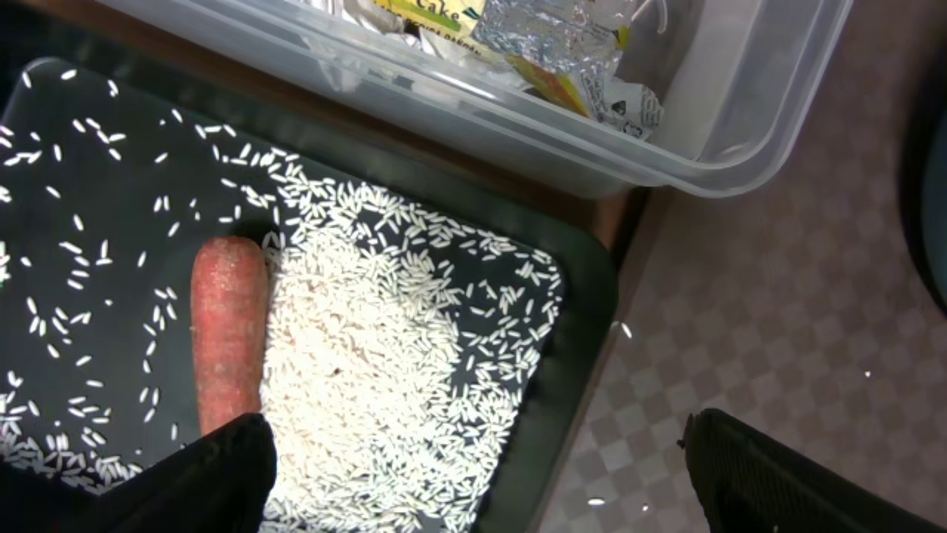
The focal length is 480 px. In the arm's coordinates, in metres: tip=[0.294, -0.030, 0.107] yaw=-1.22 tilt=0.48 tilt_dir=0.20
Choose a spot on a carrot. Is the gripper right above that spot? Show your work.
Carrot: pixel (228, 276)
Going straight down, the gripper lands at: (454, 350)
Error right in the image ≈ -0.085 m
Error up in the image ≈ 0.031 m
Image right, in the arm's axes = (cos(yaw), sin(yaw)) = (cos(-1.22), sin(-1.22)) = (0.344, -0.939)
Image up, in the arm's axes = (-sin(yaw), cos(yaw)) = (0.939, 0.344)
Move = error right · image right + error up · image up = -0.085 · (0.344, -0.939) + 0.031 · (0.939, 0.344) = (0.000, 0.090) m
Goal = tip + move = (0.294, -0.030) + (0.000, 0.090) = (0.294, 0.060) m
Distance to move = √(0.000² + 0.090²) = 0.090 m
Lined up (within 0.02 m)? 0.090 ≥ 0.02, so no
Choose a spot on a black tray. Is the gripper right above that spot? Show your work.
Black tray: pixel (37, 36)
Going straight down, the gripper lands at: (454, 350)
Error right in the image ≈ -0.172 m
Error up in the image ≈ 0.129 m
Image right, in the arm's axes = (cos(yaw), sin(yaw)) = (cos(-1.22), sin(-1.22)) = (0.344, -0.939)
Image up, in the arm's axes = (-sin(yaw), cos(yaw)) = (0.939, 0.344)
Move = error right · image right + error up · image up = -0.172 · (0.344, -0.939) + 0.129 · (0.939, 0.344) = (0.062, 0.206) m
Goal = tip + move = (0.294, -0.030) + (0.062, 0.206) = (0.356, 0.176) m
Distance to move = √(0.062² + 0.206²) = 0.215 m
Lined up (within 0.02 m)? 0.215 ≥ 0.02, so no
